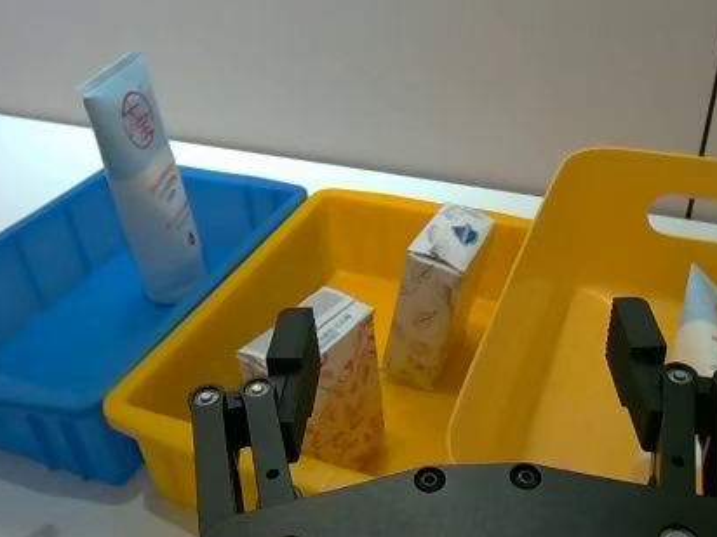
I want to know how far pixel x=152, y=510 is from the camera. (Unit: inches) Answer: 15.0in
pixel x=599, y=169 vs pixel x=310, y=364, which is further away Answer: pixel x=599, y=169
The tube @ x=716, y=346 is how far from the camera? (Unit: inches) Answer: 14.9in
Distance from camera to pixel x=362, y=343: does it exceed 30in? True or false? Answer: false
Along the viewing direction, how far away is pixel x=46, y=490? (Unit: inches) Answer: 15.7in
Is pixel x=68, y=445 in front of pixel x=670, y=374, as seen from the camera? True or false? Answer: false
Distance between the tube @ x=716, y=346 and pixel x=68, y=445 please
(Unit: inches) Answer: 14.3in
